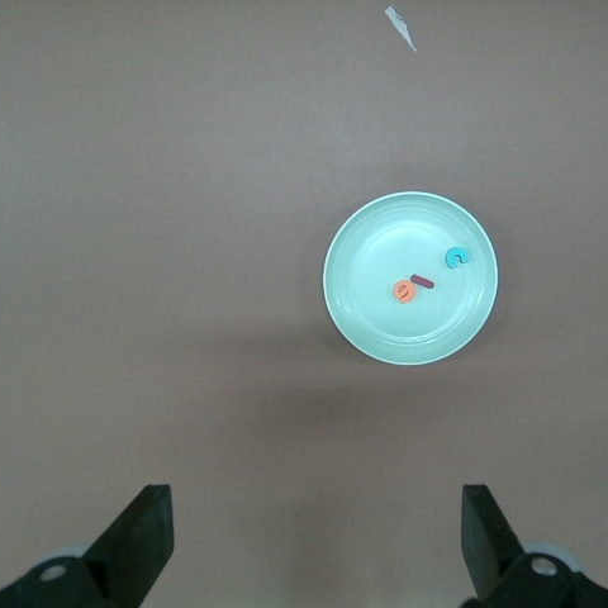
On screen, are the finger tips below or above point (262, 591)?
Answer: Above
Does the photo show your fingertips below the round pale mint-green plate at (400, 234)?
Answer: Yes
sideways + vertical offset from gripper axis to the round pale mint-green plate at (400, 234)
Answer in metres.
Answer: Right: 0.069 metres / up: 0.112 metres
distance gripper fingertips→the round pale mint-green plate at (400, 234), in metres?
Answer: About 0.436 metres
